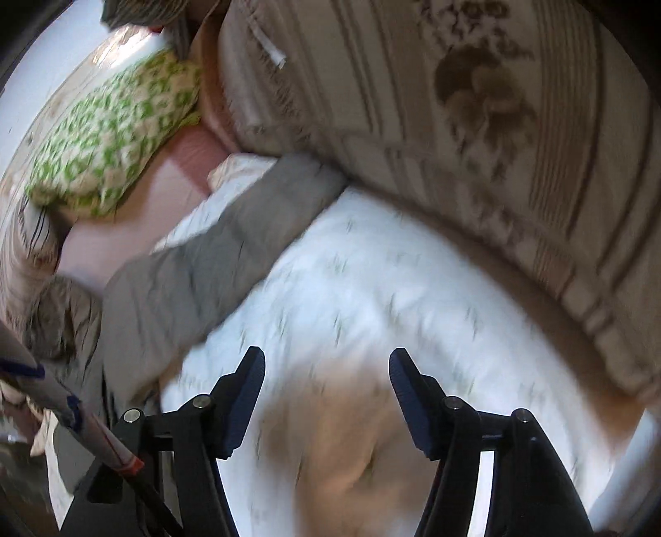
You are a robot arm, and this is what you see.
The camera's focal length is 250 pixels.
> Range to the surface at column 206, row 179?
approx. 18.1 in
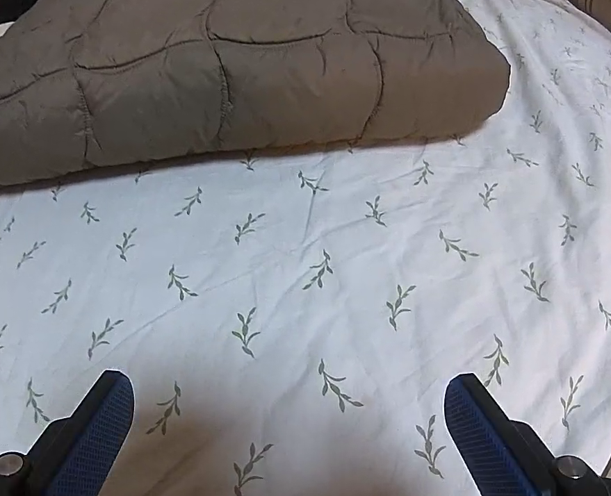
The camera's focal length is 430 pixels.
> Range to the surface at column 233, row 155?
approx. 12.1 in
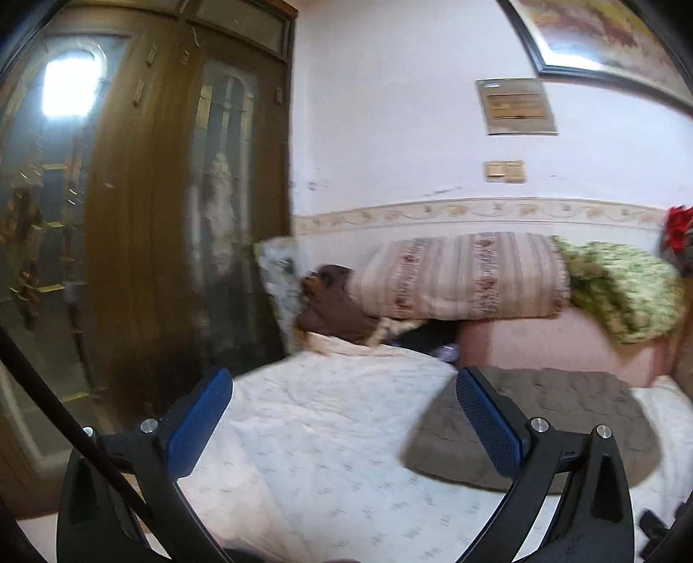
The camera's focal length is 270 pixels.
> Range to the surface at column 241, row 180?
approx. 41.7 in
